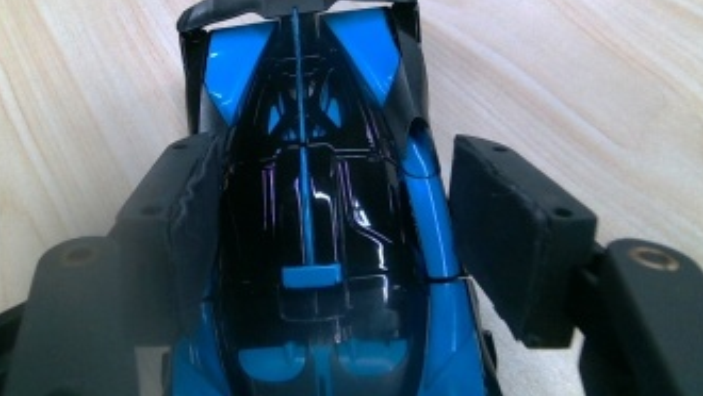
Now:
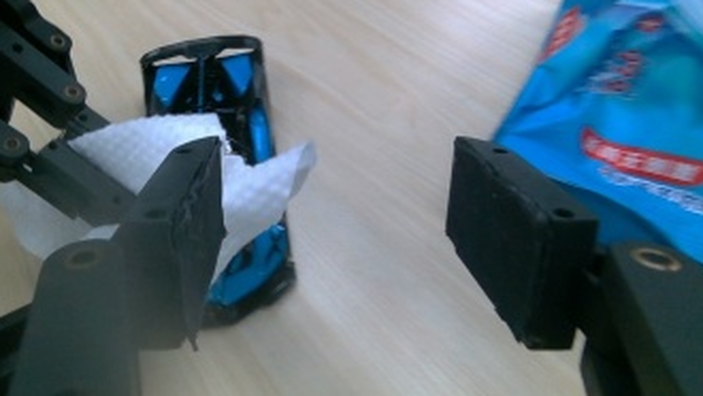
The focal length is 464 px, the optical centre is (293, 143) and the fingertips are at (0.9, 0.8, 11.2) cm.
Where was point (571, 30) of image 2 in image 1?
out of view
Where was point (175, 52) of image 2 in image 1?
[244, 5]
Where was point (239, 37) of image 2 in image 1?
out of view
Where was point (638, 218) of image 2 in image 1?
out of view
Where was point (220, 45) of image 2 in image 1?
out of view
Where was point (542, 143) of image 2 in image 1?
out of view
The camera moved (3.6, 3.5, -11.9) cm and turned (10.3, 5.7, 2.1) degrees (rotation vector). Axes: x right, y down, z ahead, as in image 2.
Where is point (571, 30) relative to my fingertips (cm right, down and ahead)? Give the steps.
In image 1: out of view, so can't triangulate
Estimated depth ≈ 23.8 cm
Right of the camera ≈ 14.4 cm
Down from the camera ≈ -5.9 cm
From the fingertips = (right, down, depth) - fingertips = (14.4, -5.9, 23.8) - (0.9, 0.8, 11.2) = (13.5, -6.7, 12.6) cm
Would closing now pinch that exact spot? no
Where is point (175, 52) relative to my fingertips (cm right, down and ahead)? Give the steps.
In image 1: (244, 5)
Lens distortion: small
Without the rotation = (244, 5) rotated by (-10.3, -5.7, -2.1) degrees = (196, 93)
Disparity in y = 93 - 52 = 41 px
Pixels from centre = 93 - 143 = -50 px
Depth = (focal length * move down - pixels from centre * move ahead) / disparity = (464 * 3.5 - (-50) * (-11.9)) / 41 = (1624 - 595) / 41 = 1029 / 41 = 25.1 cm
Right of the camera = (x - centre x) * depth / focal length = (175 - 293) * 25.1 / 464 = -6.4 cm
Down from the camera = (y - centre y) * depth / focal length = (52 - 143) * 25.1 / 464 = -4.9 cm
From the fingertips = (right, down, depth) - fingertips = (-6.4, -4.9, 25.1) - (0.9, 0.8, 11.2) = (-7.3, -5.7, 13.9) cm
Would closing now pinch that exact spot? no
